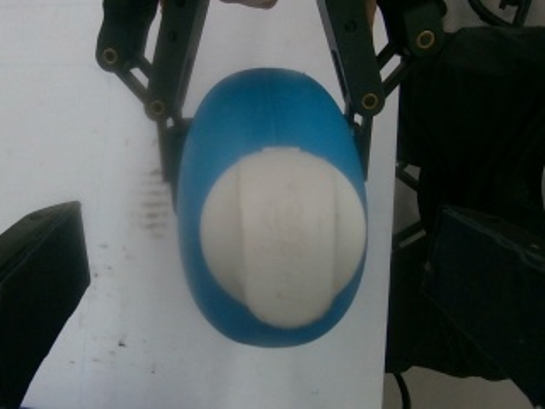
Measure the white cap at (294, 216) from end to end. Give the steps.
Real size ≈ 3.5 cm
Edges: (233, 297), (333, 165)
Apparent size = sqrt((333 - 233)^2 + (297 - 165)^2) = 166 px
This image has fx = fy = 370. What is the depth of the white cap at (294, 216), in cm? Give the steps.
Depth = focal length * real size / apparent size = 370 * 3.5 / 166 = 7.8 cm
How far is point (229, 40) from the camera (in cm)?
39.2
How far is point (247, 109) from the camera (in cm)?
9.7
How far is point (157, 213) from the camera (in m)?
0.386
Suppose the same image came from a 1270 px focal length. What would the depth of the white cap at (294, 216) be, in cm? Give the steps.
Depth = focal length * real size / apparent size = 1270 * 3.5 / 166 = 26.8 cm
